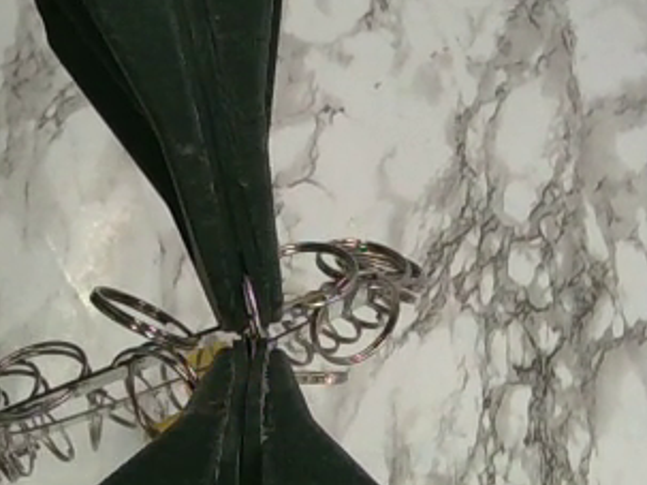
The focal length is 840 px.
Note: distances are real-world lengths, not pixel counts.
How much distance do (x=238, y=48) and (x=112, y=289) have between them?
0.842 feet

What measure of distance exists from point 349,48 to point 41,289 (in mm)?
237

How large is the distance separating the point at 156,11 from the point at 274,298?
2.11 inches

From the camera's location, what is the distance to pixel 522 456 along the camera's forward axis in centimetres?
47.4

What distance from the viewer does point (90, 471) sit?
35.8 centimetres

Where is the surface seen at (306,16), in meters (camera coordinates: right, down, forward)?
(-0.010, -0.133, 0.495)

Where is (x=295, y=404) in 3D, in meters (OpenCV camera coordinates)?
(-0.004, 0.022, 0.116)

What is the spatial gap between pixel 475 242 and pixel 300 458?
421 mm

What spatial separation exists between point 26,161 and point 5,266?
0.05 m

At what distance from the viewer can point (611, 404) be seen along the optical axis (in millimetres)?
519

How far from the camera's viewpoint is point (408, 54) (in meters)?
0.53

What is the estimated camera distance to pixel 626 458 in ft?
1.68

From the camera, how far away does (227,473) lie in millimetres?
92

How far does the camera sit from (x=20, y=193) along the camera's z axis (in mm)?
380

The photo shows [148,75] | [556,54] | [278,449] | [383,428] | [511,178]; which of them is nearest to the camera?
[278,449]

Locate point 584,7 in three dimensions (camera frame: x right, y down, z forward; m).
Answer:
(0.191, -0.172, 0.626)

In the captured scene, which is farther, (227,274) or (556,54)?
(556,54)

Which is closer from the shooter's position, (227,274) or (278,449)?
(278,449)

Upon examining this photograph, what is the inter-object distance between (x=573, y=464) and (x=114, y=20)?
1.438 feet

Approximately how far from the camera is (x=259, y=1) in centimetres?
12.9

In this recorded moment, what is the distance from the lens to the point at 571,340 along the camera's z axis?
20.45 inches

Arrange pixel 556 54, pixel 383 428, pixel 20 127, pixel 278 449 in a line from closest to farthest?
pixel 278 449, pixel 20 127, pixel 383 428, pixel 556 54

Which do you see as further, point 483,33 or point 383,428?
point 483,33
